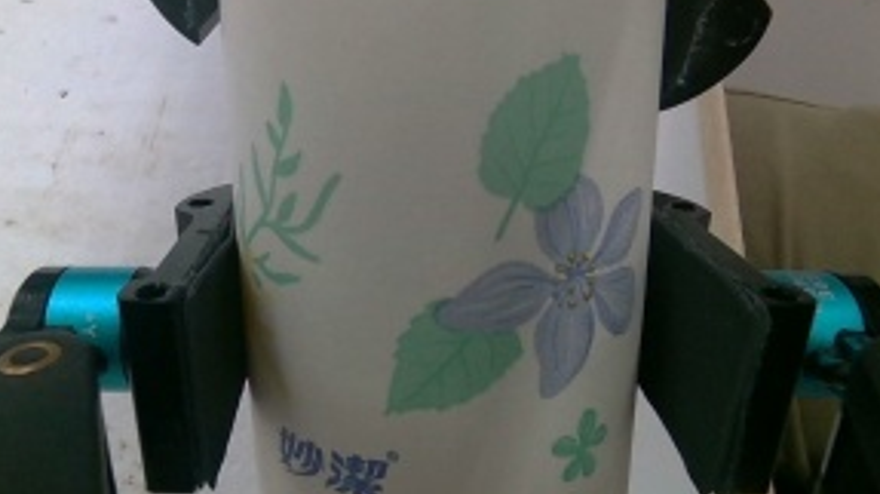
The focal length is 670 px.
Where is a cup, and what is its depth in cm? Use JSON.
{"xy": [446, 167], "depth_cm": 6.2}
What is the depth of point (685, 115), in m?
0.205
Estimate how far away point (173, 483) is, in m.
0.070
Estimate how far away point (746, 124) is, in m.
0.306
